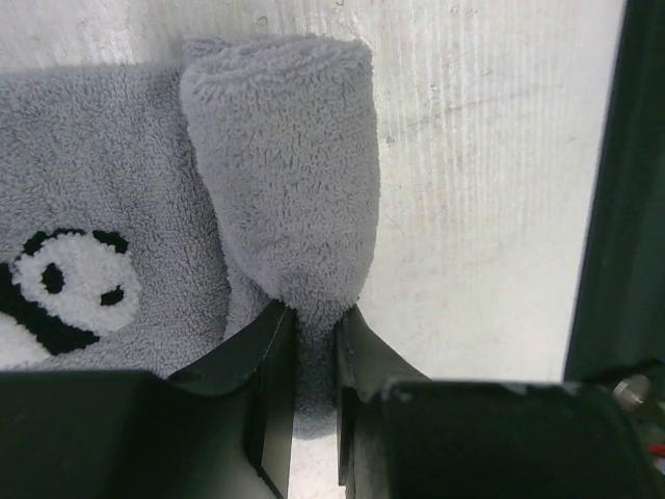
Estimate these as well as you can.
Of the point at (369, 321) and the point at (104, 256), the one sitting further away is the point at (369, 321).
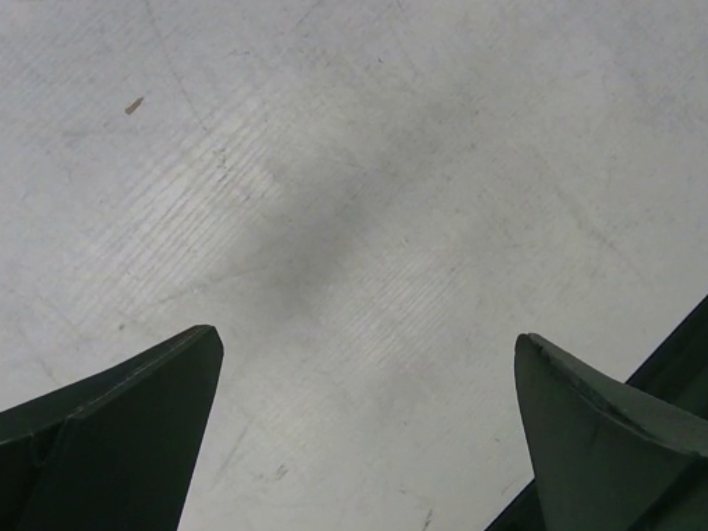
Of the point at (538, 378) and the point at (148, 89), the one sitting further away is the point at (148, 89).
